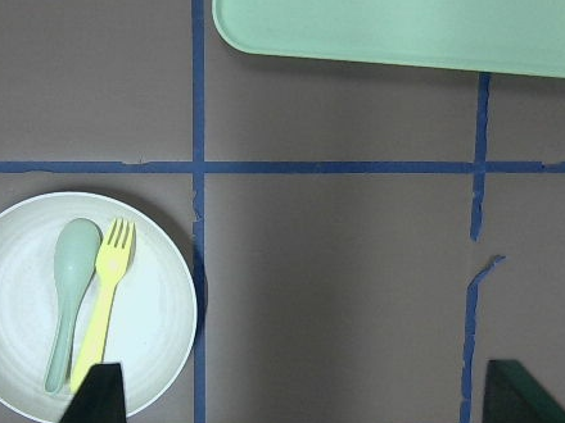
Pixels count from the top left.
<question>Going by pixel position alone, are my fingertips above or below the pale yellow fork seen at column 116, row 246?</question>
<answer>below</answer>
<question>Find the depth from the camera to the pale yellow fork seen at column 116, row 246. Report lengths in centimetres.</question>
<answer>48.6</answer>
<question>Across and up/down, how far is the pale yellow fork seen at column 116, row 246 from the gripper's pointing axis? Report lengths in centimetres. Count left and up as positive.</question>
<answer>(13.5, -4.1)</answer>
